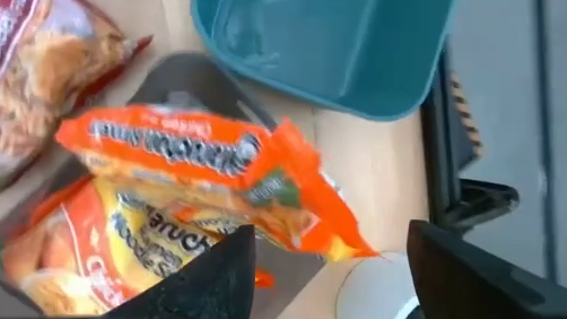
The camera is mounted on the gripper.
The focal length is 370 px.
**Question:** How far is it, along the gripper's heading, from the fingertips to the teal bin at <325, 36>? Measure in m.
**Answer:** 0.204 m

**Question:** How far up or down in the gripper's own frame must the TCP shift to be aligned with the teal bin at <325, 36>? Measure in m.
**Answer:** Up 0.062 m

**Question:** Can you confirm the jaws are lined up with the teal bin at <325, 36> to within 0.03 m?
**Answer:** Nope

